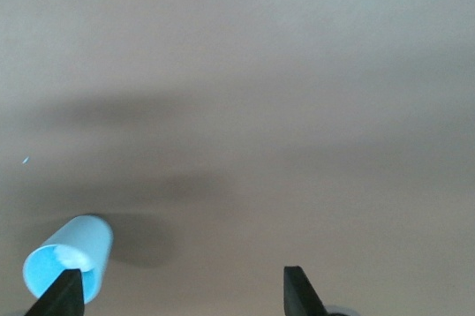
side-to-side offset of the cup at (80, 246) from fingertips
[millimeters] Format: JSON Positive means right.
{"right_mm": -117}
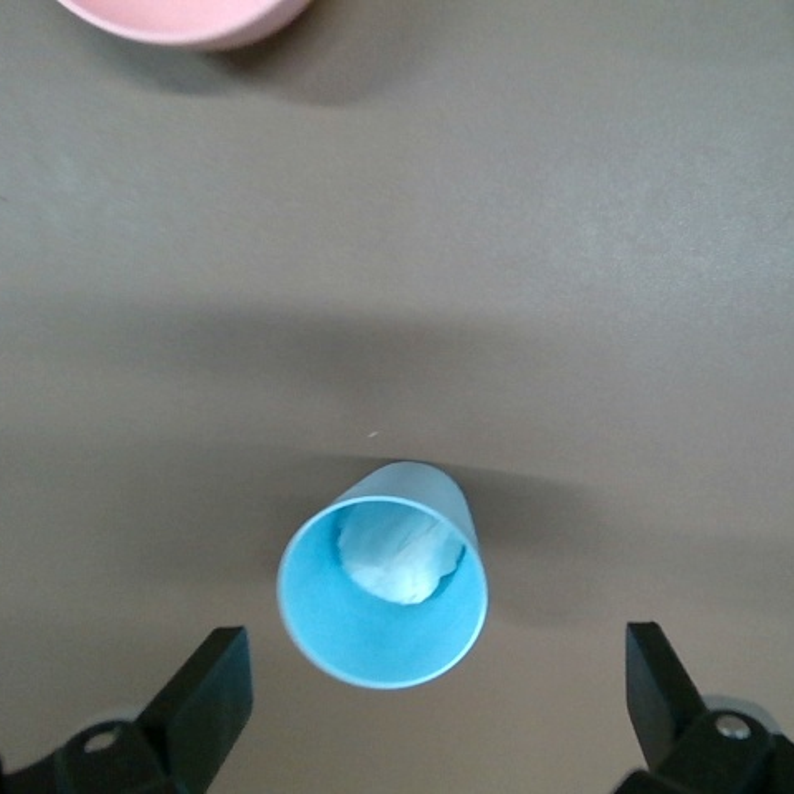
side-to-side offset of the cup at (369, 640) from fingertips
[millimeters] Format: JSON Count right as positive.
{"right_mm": -34}
